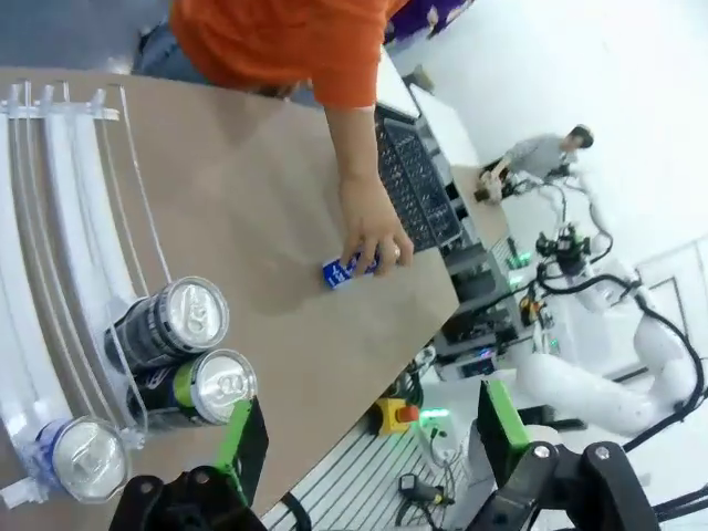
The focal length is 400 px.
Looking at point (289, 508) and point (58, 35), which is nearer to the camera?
point (289, 508)

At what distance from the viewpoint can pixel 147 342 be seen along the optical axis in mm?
271

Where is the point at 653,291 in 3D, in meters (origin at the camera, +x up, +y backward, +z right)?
(-0.057, -3.655, 3.263)

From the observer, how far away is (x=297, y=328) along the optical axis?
0.573 meters

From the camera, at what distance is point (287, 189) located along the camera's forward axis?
65.8cm

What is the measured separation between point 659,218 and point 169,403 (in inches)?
187.28

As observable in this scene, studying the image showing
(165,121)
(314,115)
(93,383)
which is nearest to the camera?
(93,383)

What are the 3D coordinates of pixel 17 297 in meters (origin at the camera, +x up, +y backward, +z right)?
(-0.009, -0.261, -0.306)

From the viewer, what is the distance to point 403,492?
2.832 feet

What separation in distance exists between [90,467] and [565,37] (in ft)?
17.013

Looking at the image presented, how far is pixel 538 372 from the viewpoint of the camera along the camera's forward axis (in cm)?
83.7

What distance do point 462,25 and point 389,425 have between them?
5.031 metres

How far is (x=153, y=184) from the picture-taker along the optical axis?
1.422 ft

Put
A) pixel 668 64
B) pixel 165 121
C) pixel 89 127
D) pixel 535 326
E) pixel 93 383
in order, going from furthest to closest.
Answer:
pixel 668 64
pixel 535 326
pixel 165 121
pixel 89 127
pixel 93 383

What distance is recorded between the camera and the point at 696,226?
127.68 inches

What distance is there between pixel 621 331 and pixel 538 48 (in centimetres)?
330.4

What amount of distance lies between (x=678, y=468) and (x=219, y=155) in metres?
4.026

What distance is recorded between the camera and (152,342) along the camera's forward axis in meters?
0.267

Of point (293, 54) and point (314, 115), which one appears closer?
point (293, 54)

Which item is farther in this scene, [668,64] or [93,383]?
[668,64]

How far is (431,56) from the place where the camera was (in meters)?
4.481

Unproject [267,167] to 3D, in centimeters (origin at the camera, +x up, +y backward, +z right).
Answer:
(19.7, -63.2, -15.7)

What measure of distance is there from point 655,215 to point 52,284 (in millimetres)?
4812
